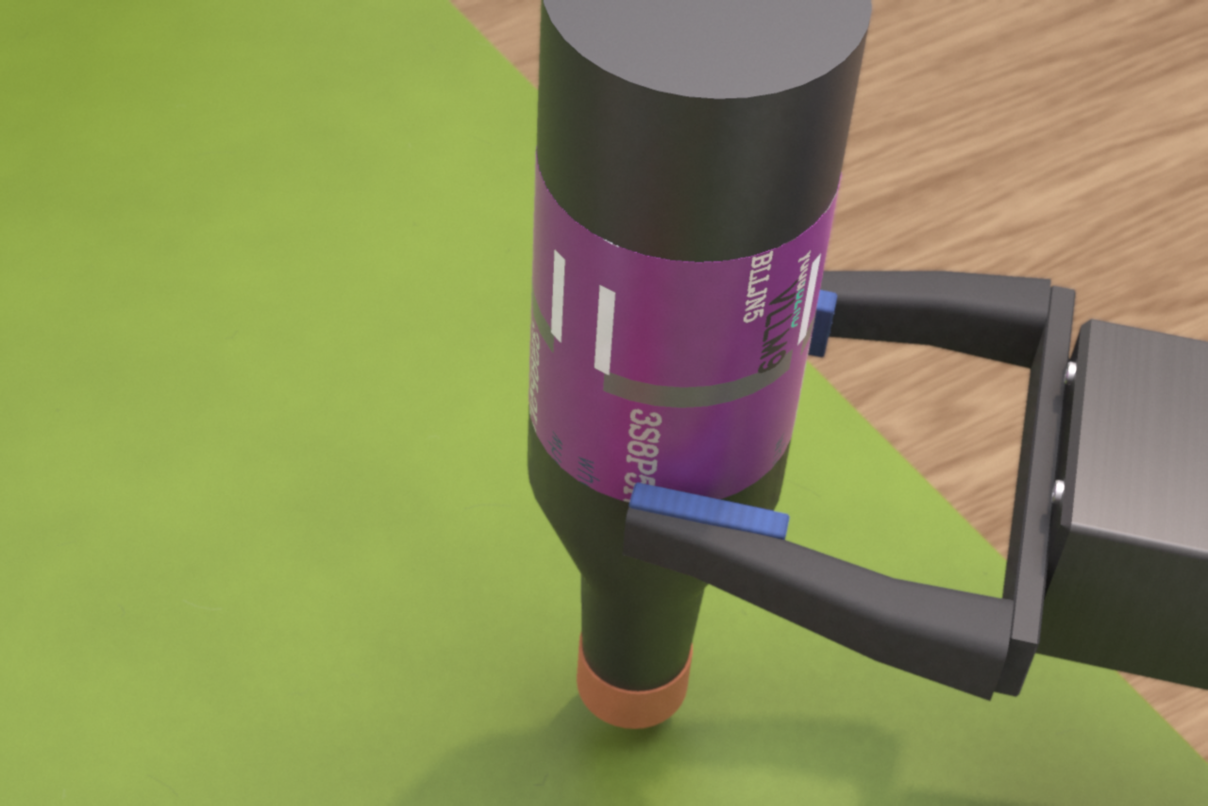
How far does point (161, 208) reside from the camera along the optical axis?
2.334 feet

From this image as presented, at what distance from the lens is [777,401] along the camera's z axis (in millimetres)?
418

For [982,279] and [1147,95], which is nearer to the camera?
[982,279]

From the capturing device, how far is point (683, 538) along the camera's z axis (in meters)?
0.417

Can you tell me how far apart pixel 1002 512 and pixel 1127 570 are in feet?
3.598

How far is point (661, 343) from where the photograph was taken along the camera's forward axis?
390 mm

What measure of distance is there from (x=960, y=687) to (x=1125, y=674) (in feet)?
3.333

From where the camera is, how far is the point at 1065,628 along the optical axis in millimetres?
427

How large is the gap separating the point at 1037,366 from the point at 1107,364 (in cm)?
2.7

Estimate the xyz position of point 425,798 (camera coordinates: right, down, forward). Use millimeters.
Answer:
(-47, 105, 529)

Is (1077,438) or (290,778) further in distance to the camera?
(290,778)

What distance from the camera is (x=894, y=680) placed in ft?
1.821

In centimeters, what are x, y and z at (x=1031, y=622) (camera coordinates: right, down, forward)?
(8.6, 4.4, 40.3)

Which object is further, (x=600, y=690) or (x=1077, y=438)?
(x=600, y=690)

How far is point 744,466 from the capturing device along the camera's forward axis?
42.7 cm

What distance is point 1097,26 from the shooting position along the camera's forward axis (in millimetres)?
1949

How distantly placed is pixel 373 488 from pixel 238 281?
112 mm

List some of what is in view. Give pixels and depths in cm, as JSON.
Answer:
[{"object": "bottle", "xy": [674, 287], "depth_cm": 37.8}]
